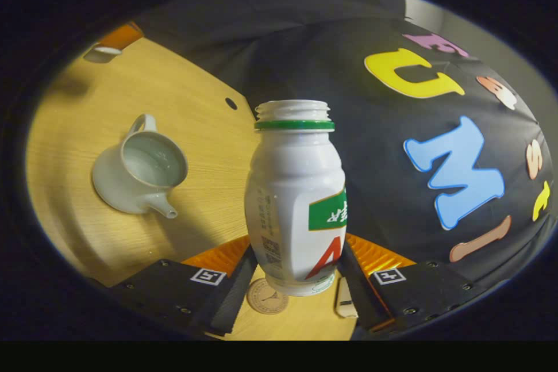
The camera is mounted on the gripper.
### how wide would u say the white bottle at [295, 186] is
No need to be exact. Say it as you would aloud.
Fifty-one millimetres

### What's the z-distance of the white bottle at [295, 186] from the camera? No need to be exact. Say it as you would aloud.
Eighty-two millimetres

